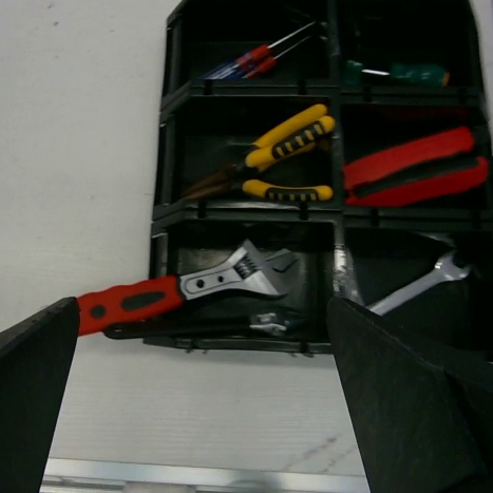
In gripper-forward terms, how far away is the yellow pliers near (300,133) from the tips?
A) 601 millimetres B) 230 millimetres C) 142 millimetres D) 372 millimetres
B
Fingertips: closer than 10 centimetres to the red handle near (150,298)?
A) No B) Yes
A
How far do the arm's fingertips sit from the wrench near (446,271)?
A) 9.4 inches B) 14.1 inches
B
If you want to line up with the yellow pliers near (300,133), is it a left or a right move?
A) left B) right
B
